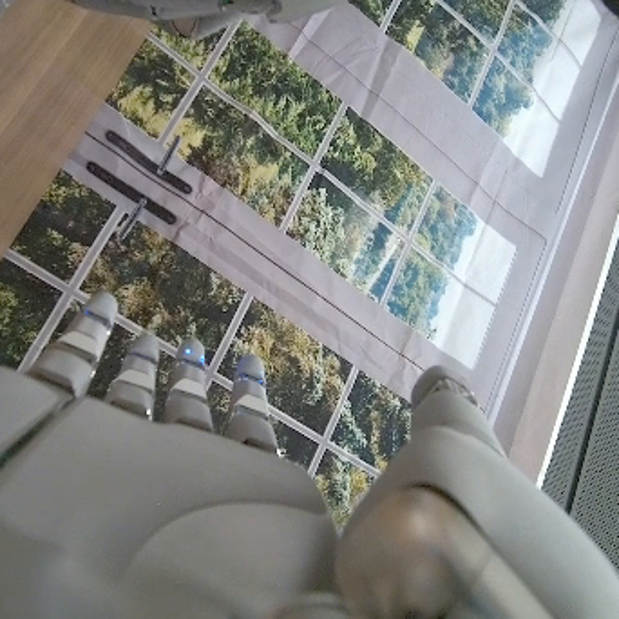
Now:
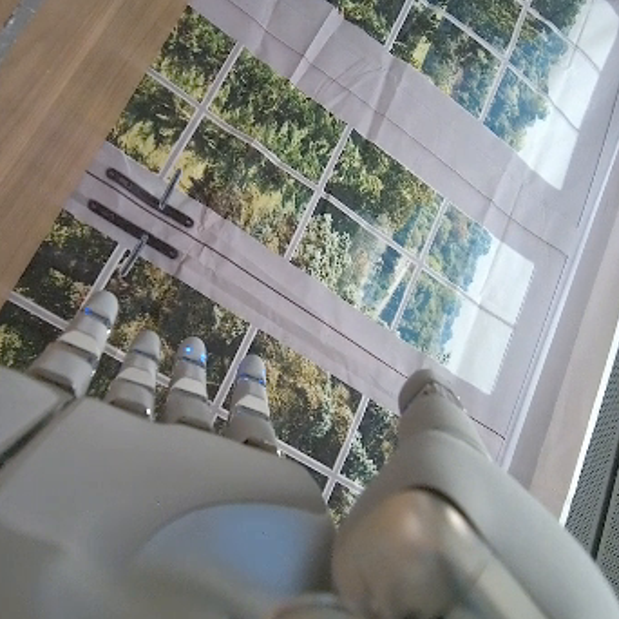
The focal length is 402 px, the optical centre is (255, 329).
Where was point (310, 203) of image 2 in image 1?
[306, 177]
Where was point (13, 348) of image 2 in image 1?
[9, 306]
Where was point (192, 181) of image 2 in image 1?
[191, 149]
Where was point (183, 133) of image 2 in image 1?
[183, 100]
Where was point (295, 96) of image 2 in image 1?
[294, 71]
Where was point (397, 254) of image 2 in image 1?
[388, 231]
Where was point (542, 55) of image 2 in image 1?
[527, 46]
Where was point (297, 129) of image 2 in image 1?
[295, 103]
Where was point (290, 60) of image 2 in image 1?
[288, 35]
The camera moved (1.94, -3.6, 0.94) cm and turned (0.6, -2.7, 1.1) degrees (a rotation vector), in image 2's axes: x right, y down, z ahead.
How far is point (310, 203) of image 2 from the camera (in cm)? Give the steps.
Match in image 1: (306, 177)
Lens distortion: small, but non-square pixels can throw off triangulation
Estimated depth ≈ 59.2 cm
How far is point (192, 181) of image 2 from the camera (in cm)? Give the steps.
Match in image 1: (191, 149)
Lens distortion: small, but non-square pixels can throw off triangulation
Estimated depth ≈ 54.6 cm
